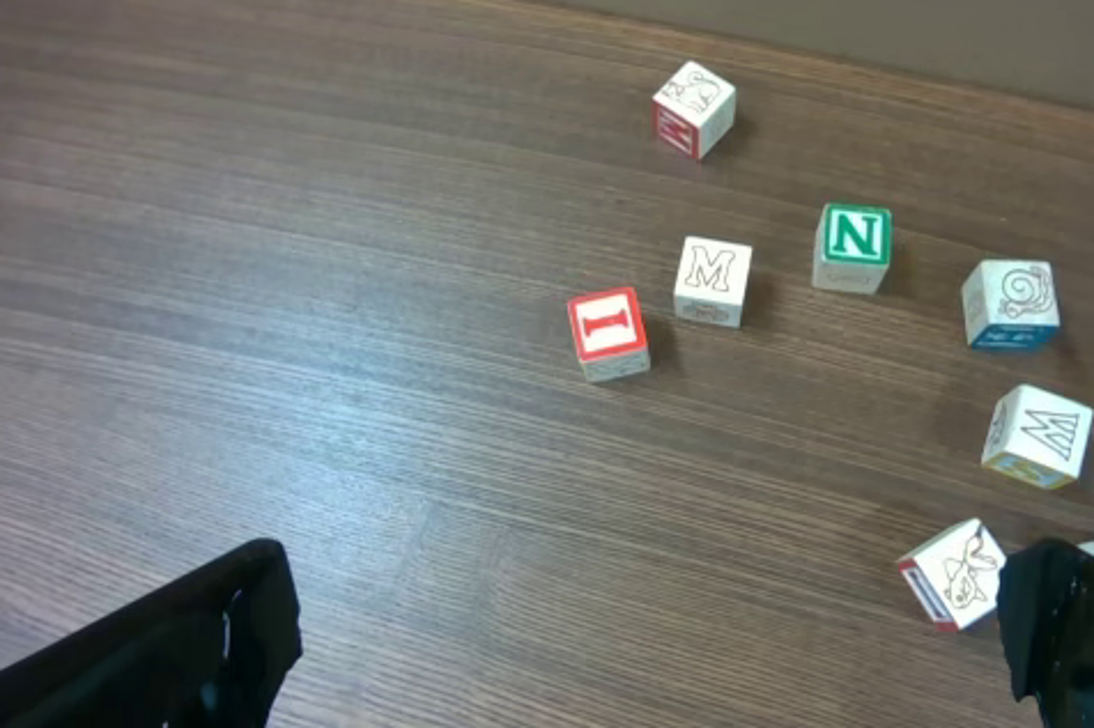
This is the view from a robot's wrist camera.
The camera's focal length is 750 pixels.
How broad is the topmost cube at pixel 697,95? Reply in plain English.
Around 3.8 cm, I'd say.
